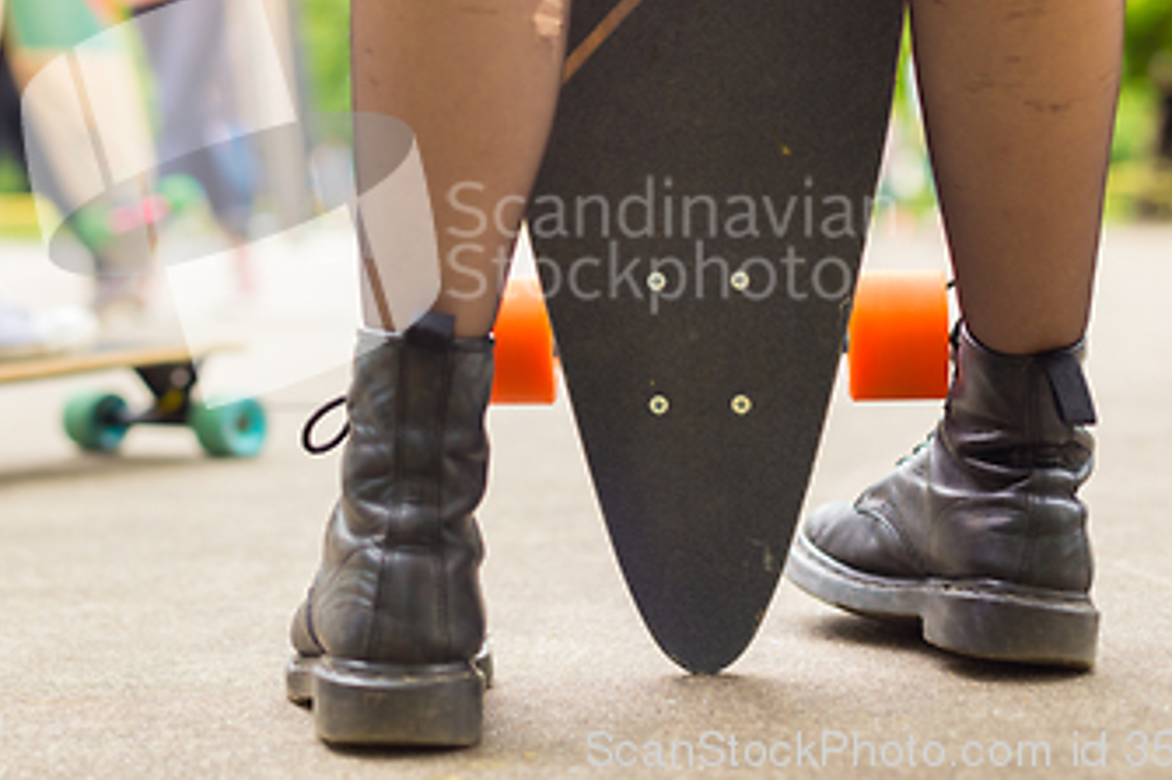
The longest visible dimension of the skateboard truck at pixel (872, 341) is 0.26 meters.
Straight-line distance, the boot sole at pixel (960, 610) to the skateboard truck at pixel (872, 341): 0.17 meters.
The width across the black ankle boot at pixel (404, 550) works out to 0.08 meters.
